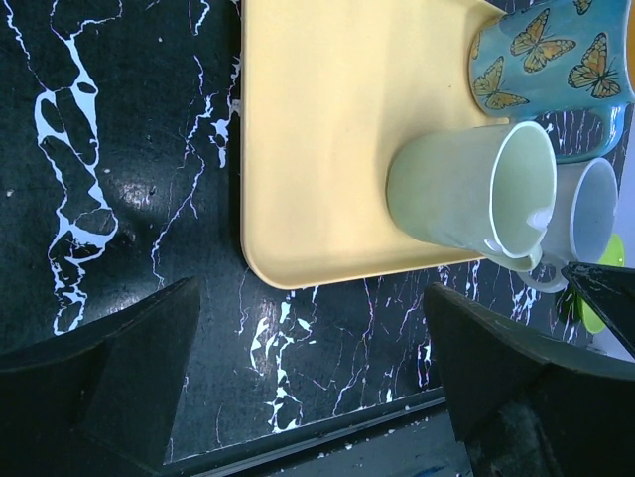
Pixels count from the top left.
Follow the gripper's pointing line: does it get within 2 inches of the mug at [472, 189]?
no
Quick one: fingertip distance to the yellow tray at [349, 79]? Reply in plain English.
Distance is 6.8 inches.
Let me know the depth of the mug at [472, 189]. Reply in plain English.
9.1 inches or so.
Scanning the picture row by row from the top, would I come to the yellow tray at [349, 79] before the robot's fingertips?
Yes.
